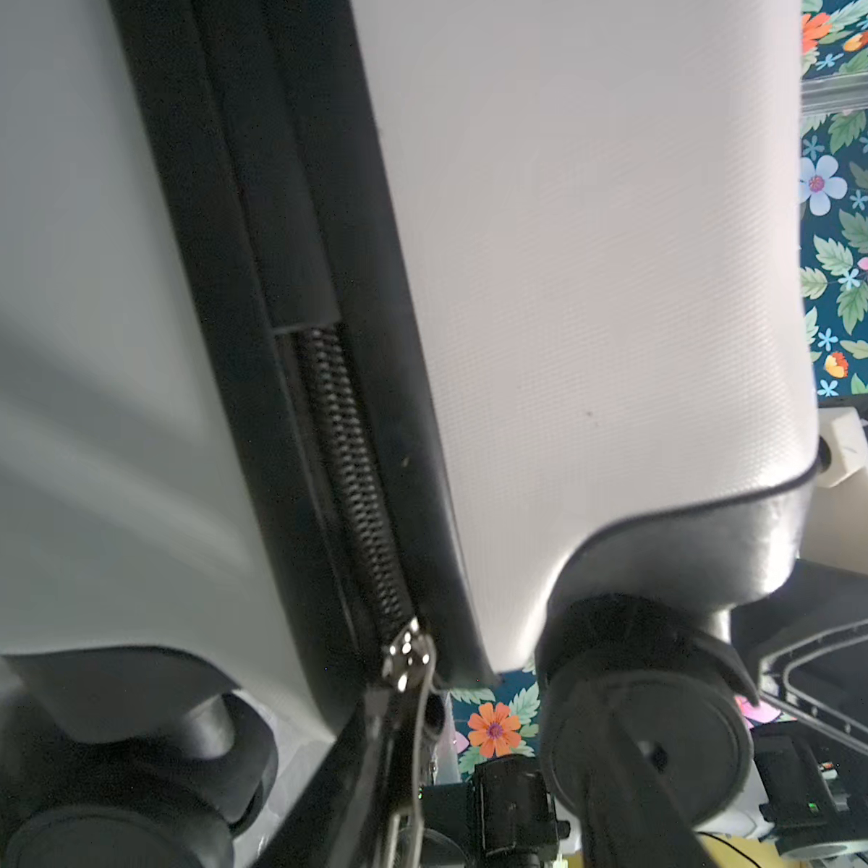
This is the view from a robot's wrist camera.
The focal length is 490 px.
Q1. Where should a robot be, right or left of the black wheel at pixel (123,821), to pull it away from the side edge of the picture it's nearest?
A1. right

Q2. Judged from the camera's view, is the sentence 'the black wheel is not on the gripper's left' true or false?
A2. false

